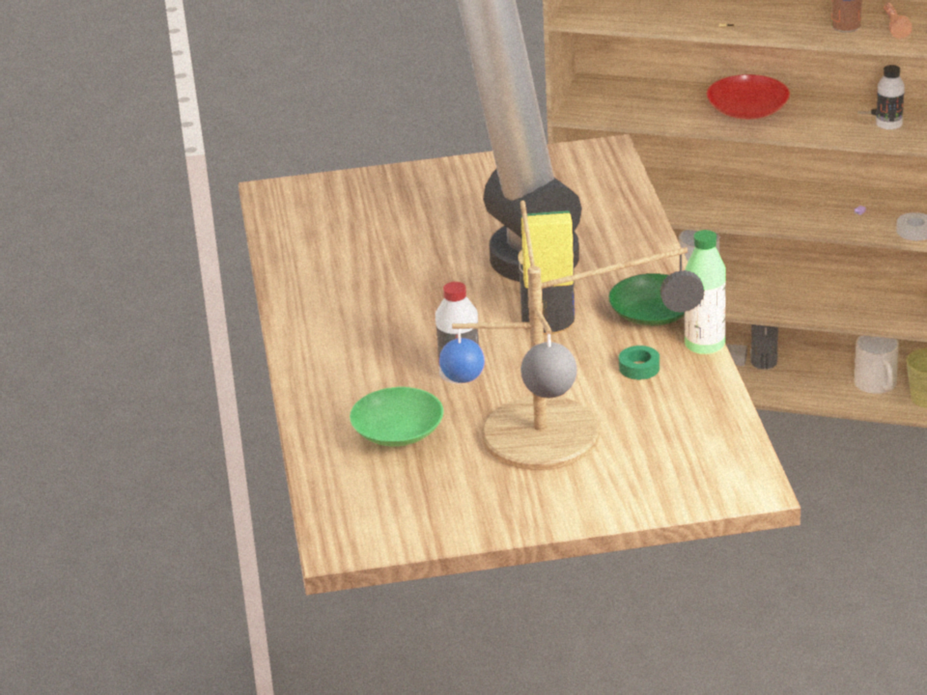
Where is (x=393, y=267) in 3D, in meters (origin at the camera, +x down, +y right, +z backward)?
(-0.114, -0.101, -3.470)

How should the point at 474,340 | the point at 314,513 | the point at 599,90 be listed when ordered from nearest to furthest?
the point at 314,513
the point at 474,340
the point at 599,90

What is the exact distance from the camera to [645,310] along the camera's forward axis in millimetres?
3335

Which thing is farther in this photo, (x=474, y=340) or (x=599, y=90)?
(x=599, y=90)

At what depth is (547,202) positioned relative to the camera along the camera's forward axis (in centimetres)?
335.6

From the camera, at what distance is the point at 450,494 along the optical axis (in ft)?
9.889

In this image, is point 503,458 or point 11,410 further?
point 11,410

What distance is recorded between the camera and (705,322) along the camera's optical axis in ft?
10.555

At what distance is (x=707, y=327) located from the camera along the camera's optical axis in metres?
3.221

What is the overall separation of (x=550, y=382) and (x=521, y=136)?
1.918 ft

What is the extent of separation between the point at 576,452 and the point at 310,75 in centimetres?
311.4

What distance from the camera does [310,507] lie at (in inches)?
118.42

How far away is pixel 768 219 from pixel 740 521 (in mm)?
1666

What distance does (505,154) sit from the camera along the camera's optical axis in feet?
10.899

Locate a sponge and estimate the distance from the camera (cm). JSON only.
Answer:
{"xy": [548, 245], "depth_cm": 306.3}

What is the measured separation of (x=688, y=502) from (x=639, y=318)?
0.416 metres

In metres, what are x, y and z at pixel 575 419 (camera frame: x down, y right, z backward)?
(0.093, 0.145, -3.111)

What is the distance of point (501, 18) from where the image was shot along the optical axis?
125.42 inches
